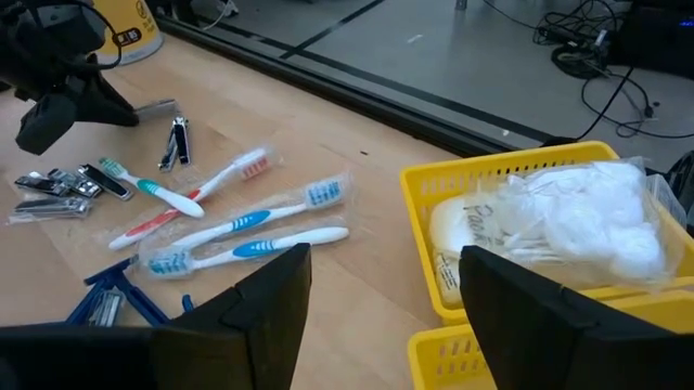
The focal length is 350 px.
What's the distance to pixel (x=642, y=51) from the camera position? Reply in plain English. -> 1.77 m.
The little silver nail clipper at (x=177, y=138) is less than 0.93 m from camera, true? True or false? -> True
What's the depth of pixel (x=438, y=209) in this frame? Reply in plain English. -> Looks like 0.26 m.
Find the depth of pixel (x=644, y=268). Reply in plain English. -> 0.17 m, roughly.
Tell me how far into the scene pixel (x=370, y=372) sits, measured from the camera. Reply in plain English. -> It's about 0.22 m away.
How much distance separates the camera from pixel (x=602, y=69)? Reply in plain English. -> I'd estimate 1.78 m.
